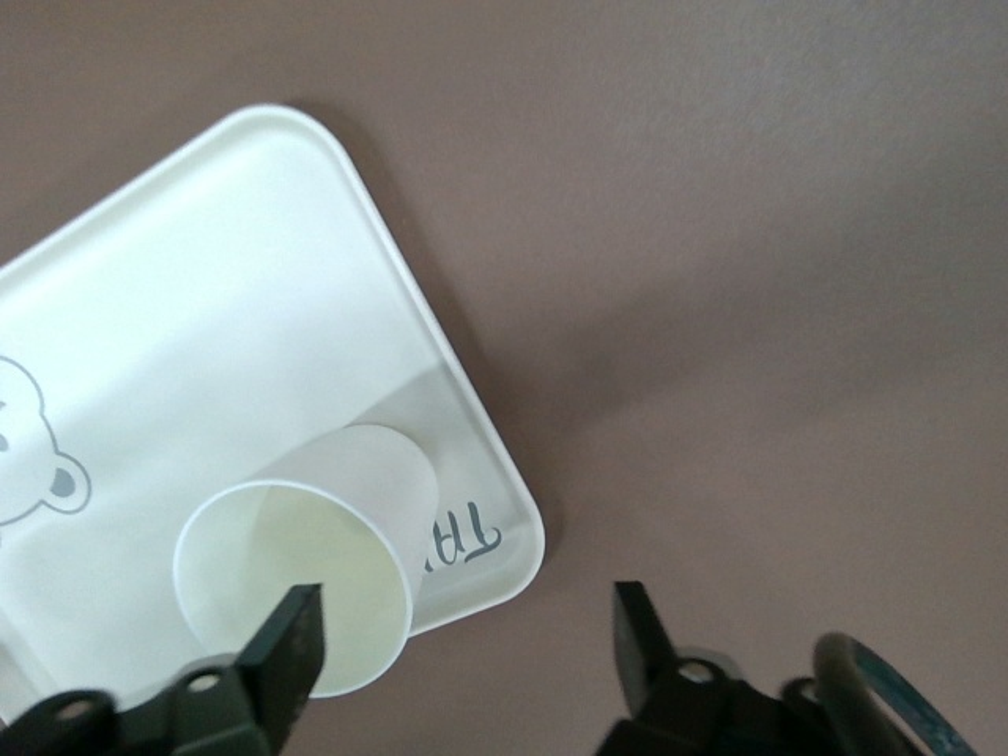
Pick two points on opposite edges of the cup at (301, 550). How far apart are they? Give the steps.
Physical size ≈ 7.6 cm
Opposite edges: (186, 523), (420, 578)
Apparent size = √((420 - 186)² + (578 - 523)²) = 240 px
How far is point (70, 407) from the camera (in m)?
0.28
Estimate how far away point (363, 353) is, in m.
0.25
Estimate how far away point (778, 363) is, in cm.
23.4
